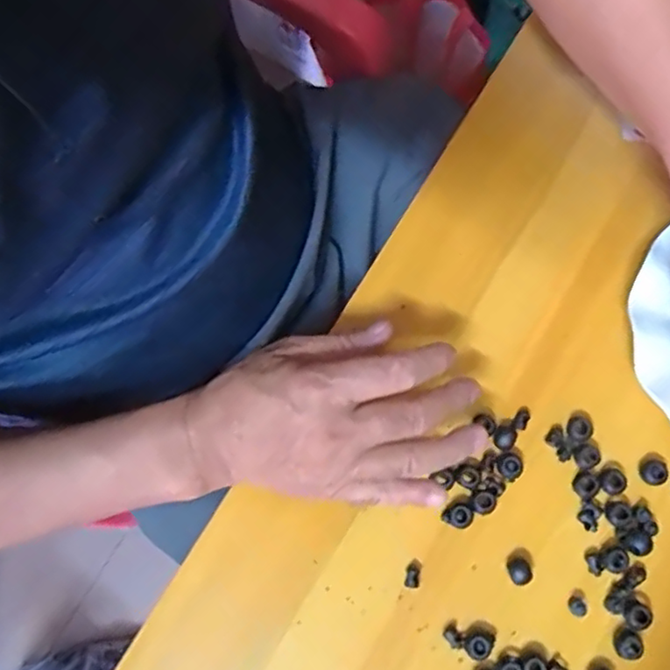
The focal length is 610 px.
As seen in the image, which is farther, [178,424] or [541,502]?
[541,502]

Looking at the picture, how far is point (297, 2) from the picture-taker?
0.48m

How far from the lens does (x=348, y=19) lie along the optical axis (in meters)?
0.48

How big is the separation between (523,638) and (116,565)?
0.62m

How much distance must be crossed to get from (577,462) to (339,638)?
17.8 cm

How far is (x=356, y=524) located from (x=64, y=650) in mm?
649

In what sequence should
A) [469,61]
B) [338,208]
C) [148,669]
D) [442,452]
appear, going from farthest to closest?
[469,61]
[338,208]
[148,669]
[442,452]

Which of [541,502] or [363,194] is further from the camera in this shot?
[363,194]

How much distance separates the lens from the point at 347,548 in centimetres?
37.0

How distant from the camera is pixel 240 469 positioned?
336 millimetres

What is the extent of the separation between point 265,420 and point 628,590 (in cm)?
23.6

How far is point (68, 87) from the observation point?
0.23 m

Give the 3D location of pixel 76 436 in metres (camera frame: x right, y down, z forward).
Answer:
(-0.141, 0.056, 0.335)

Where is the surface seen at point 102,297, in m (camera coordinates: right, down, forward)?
(-0.127, -0.021, 0.336)

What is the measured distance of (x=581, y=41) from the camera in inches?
12.91

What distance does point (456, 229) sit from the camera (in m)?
0.43

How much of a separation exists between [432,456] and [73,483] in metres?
0.19

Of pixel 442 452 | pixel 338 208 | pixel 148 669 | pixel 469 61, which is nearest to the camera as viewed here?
pixel 442 452

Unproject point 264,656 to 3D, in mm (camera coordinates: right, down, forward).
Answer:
(-41, 189, 359)

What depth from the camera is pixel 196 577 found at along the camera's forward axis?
37.4 centimetres

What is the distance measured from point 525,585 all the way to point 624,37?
305 mm

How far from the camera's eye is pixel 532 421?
38.6cm

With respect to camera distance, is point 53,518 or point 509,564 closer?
point 53,518
